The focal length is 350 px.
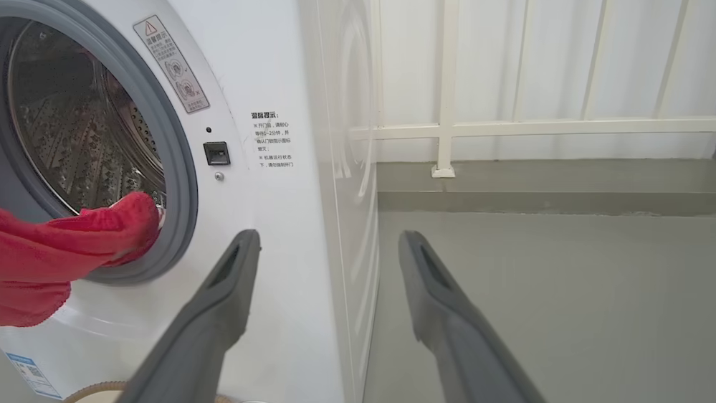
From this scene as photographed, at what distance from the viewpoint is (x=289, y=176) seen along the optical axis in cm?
28.7

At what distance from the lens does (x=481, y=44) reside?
1.16 meters

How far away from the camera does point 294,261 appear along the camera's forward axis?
325 millimetres

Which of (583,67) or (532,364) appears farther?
(583,67)

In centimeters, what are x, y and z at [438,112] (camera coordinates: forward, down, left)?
(126.0, -30.8, -27.0)

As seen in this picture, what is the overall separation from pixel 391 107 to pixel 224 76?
42.59 inches

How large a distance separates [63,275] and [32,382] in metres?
0.47

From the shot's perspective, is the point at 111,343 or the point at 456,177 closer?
the point at 111,343

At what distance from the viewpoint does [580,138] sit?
1.25m

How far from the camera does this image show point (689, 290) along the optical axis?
31.02 inches

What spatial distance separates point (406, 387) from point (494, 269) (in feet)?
1.35

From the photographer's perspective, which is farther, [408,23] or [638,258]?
[408,23]

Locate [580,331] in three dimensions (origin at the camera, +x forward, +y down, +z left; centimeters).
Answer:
(70.3, 24.9, -42.1)

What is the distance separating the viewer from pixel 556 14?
1090 millimetres

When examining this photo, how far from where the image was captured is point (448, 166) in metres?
1.27

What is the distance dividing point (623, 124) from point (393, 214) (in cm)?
72.7

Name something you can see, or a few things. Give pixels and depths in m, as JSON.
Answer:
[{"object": "white railing", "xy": [576, 125], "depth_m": 1.149}]

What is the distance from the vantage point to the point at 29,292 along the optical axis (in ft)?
0.86
